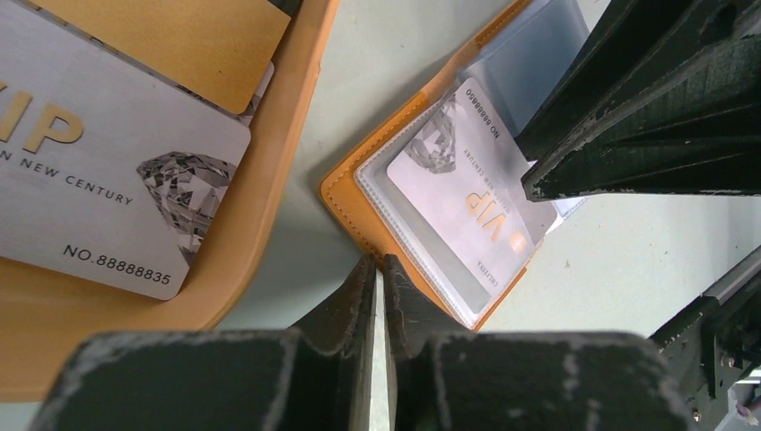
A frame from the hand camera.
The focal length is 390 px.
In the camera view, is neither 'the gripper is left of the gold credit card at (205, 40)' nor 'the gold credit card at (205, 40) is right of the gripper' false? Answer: no
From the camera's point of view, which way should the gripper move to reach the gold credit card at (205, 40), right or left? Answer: left
